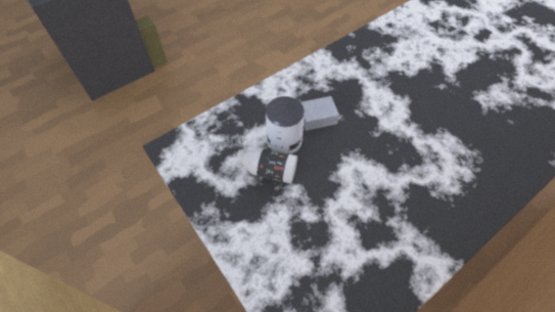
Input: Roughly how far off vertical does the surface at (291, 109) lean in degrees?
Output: 90
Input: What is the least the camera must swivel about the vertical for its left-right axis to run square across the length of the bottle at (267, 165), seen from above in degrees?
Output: 75
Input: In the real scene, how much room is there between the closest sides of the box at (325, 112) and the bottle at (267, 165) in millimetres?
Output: 87
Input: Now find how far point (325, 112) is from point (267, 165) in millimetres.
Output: 186
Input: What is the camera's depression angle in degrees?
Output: 59
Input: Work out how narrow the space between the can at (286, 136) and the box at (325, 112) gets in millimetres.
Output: 16
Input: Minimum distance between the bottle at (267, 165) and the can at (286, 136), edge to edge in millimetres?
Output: 12
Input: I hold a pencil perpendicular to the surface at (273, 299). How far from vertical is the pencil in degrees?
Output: 0
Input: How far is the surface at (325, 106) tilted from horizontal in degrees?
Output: 0
